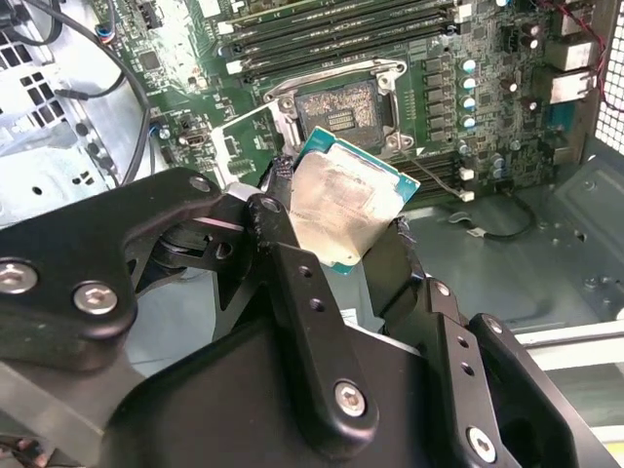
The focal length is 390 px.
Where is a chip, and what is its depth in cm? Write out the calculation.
Position in the image: (347, 111)
Edges: (301, 126), (380, 113)
Span in the image = √((380 − 301)² + (126 − 113)²) = 80 px
True span ≈ 5.9 cm
Depth = focal length × true span ÷ span in the image = 390 × 5.9 ÷ 80 = 28.8 cm
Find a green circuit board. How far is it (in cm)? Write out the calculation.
Position in the image: (209, 58)
Edges: (150, 99), (537, 99)
Span in the image = 537 − 150 = 387 px
True span ≈ 28.1 cm
Depth = focal length × true span ÷ span in the image = 390 × 28.1 ÷ 387 = 28.3 cm
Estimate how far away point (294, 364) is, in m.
0.07
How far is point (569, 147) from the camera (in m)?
0.27
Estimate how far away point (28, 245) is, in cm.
6.3
